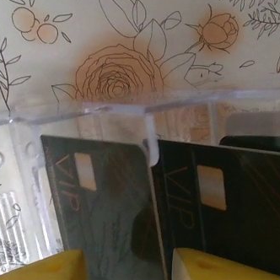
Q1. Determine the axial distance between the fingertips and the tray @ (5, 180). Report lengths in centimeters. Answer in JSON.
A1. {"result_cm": 4.8}

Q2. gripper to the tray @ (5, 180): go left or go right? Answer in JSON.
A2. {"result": "left"}

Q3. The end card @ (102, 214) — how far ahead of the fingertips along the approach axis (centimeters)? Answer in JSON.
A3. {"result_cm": 1.4}

